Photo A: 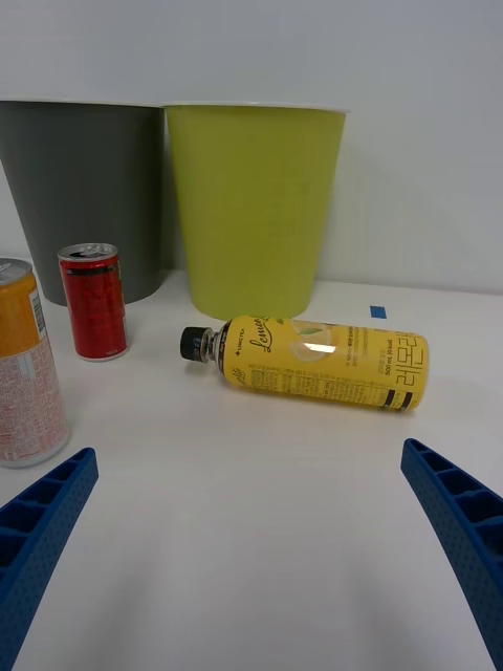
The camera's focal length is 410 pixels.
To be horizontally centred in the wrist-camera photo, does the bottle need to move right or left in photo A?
left
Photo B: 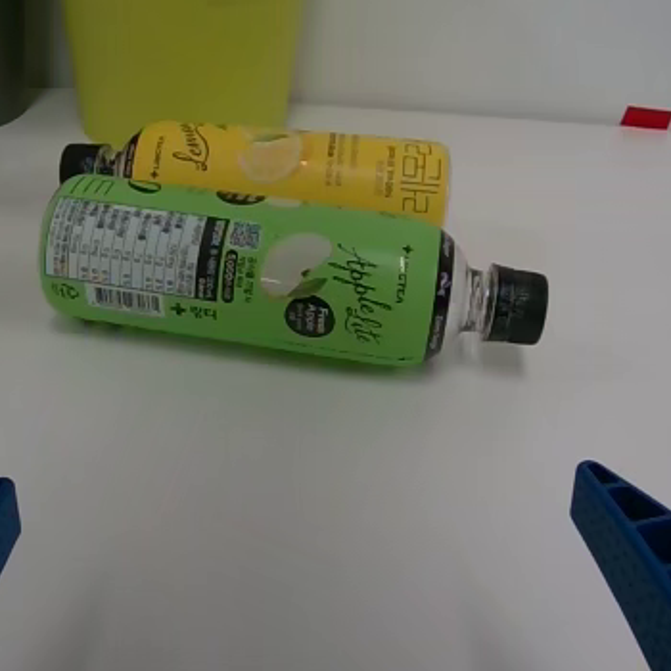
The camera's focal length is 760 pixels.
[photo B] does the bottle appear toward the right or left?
left
